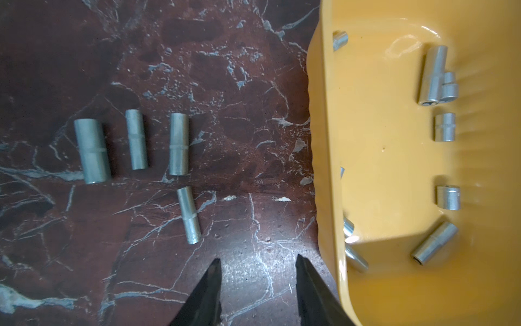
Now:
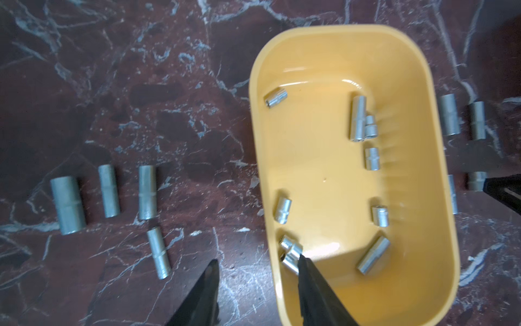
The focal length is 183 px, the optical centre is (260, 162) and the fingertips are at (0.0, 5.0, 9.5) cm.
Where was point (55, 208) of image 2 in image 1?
[79, 155]
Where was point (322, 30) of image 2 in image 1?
out of view
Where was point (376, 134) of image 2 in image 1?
[455, 95]
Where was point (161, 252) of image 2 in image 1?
[192, 215]
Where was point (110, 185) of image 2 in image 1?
[138, 133]
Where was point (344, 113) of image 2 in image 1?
[414, 69]
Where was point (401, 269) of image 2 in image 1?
[468, 261]
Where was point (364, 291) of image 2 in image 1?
[419, 284]
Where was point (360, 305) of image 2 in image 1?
[413, 300]
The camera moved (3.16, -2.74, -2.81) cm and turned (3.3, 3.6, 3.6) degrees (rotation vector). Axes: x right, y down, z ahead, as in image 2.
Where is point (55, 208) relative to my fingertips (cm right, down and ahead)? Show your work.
Same point in image 1: (79, 155)
Lens distortion: small, but non-square pixels can throw off triangulation
Estimated depth ≈ 17.5 cm
Right of the camera ≈ -19.7 cm
Down from the camera ≈ 4.2 cm
Offset = (right, down, depth) - fingertips = (-19.7, 4.2, 17.5) - (0.0, 5.0, 9.5) = (-19.7, -0.8, 8.0) cm
Would the fingertips close on that exact spot? no
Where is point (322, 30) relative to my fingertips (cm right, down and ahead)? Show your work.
Same point in image 1: out of view, so can't triangulate
Estimated depth ≈ 14.8 cm
Right of the camera ≈ 5.1 cm
Down from the camera ≈ -10.0 cm
Offset = (right, down, depth) - fingertips = (5.1, -10.0, 14.8) - (0.0, 5.0, 9.5) = (5.1, -15.0, 5.3) cm
Would the fingertips close on that exact spot? no
